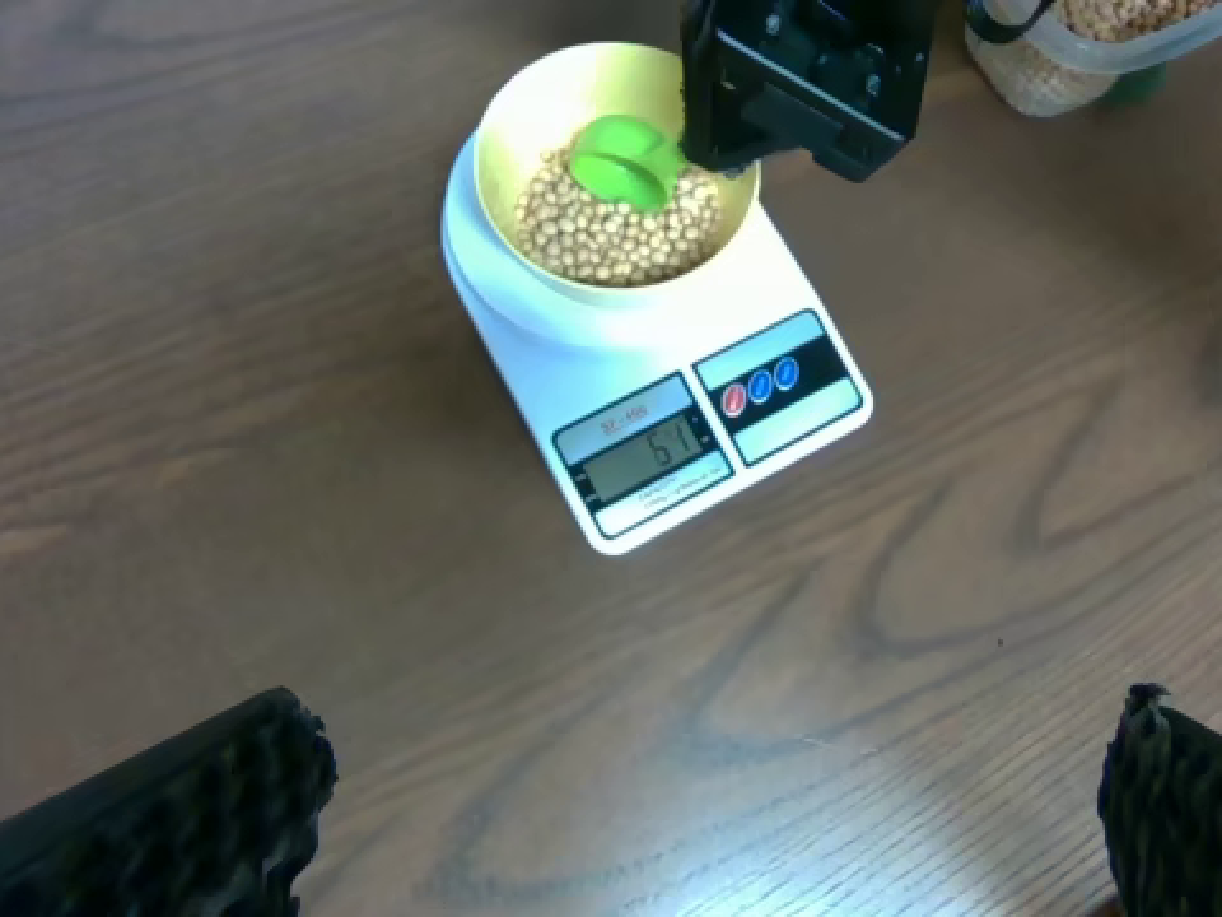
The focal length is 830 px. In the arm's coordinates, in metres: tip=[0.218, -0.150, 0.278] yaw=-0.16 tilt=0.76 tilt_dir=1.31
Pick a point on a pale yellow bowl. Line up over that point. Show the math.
Pale yellow bowl: at (607, 77)
Going straight down, the gripper lands at: (654, 725)
Error right in the picture ≈ -0.034 m
Error up in the picture ≈ 0.273 m
Picture right, in the arm's axes = (cos(yaw), sin(yaw)) = (cos(-0.16), sin(-0.16)) = (0.987, -0.159)
Picture up, in the arm's axes = (-sin(yaw), cos(yaw)) = (0.159, 0.987)
Move = error right × picture right + error up × picture up = -0.034 × (0.987, -0.159) + 0.273 × (0.159, 0.987) = (0.010, 0.275) m
New position = tip + move = (0.218, -0.150) + (0.010, 0.275) = (0.228, 0.125) m
Distance to move = √(0.010² + 0.275²) = 0.275 m
Already lined up (within 0.02 m)? 0.275 ≥ 0.02, so no
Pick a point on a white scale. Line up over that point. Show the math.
White scale: at (698, 390)
Going straight down, the gripper lands at: (654, 725)
Error right in the picture ≈ 0.014 m
Error up in the picture ≈ 0.149 m
Picture right, in the arm's axes = (cos(yaw), sin(yaw)) = (cos(-0.16), sin(-0.16)) = (0.987, -0.159)
Picture up, in the arm's axes = (-sin(yaw), cos(yaw)) = (0.159, 0.987)
Move = error right × picture right + error up × picture up = 0.014 × (0.987, -0.159) + 0.149 × (0.159, 0.987) = (0.038, 0.145) m
New position = tip + move = (0.218, -0.150) + (0.038, 0.145) = (0.256, -0.005) m
Distance to move = √(0.038² + 0.145²) = 0.150 m
Already lined up (within 0.02 m)? 0.150 ≥ 0.02, so no
